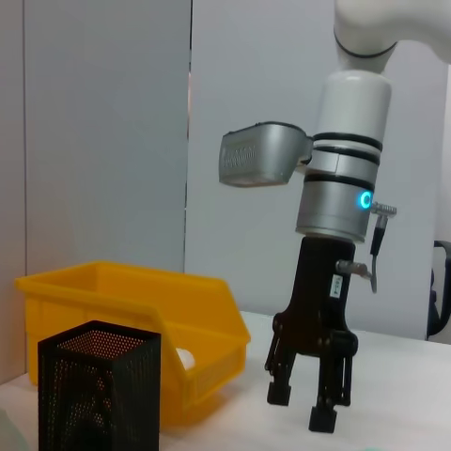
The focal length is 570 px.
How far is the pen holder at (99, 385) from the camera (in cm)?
45.3
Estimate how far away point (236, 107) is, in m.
0.95
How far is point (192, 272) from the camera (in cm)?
101.1
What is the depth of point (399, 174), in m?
0.86
